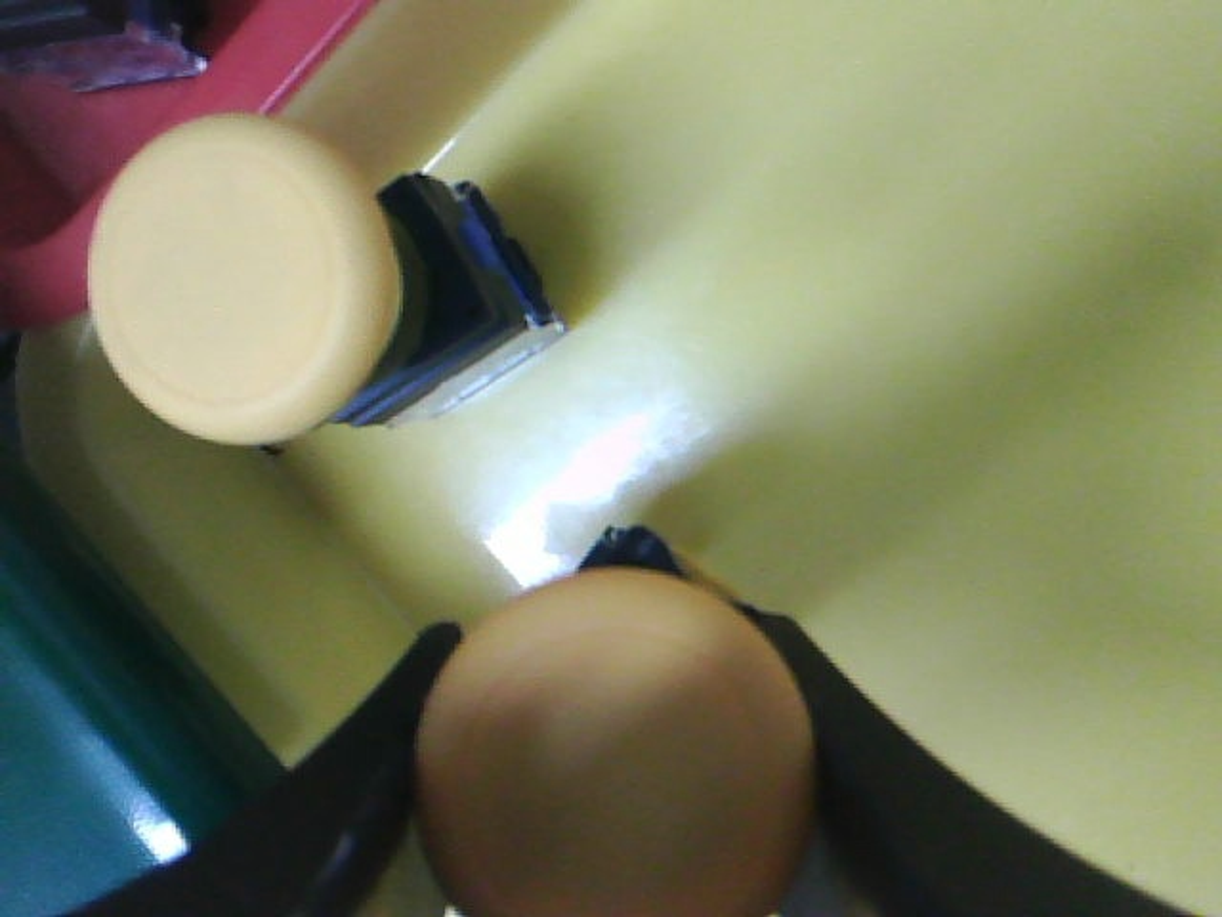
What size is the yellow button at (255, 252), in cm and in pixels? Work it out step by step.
True size ≈ 3.8 cm
Edge pixels: (170, 422), (313, 137)
Size in pixels = √((313 − 170)² + (422 − 137)²) = 319 px
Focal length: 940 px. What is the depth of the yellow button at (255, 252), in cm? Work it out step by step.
Distance from the camera = focal length × true size / size in pixels = 940 × 3.8 / 319 = 11.2 cm
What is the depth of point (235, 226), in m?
0.110
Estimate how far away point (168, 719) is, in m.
0.133
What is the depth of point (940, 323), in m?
0.169
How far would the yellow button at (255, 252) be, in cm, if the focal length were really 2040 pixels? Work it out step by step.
Distance from the camera = focal length × true size / size in pixels = 2040 × 3.8 / 319 = 24.3 cm
